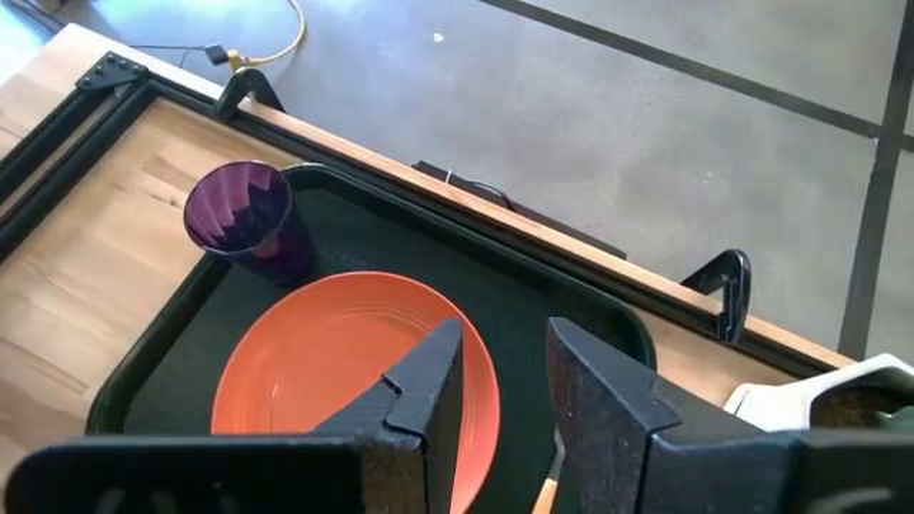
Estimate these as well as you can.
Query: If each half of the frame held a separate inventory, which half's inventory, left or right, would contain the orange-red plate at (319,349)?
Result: left
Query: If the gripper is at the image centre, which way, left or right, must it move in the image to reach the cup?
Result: left
